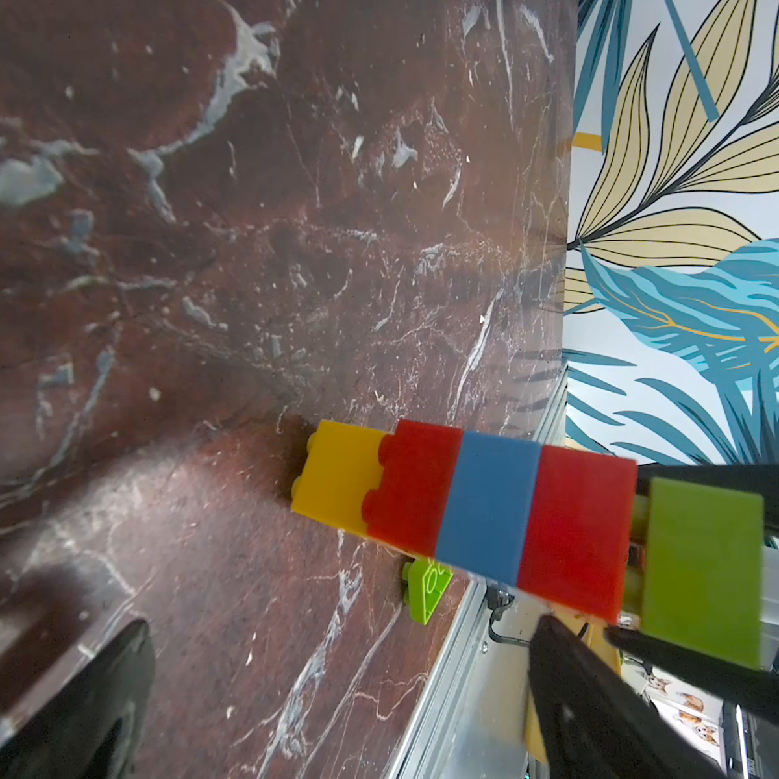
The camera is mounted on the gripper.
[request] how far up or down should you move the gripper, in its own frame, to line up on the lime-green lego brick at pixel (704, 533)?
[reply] 2.1cm up
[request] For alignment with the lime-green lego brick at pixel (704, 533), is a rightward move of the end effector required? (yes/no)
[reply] yes
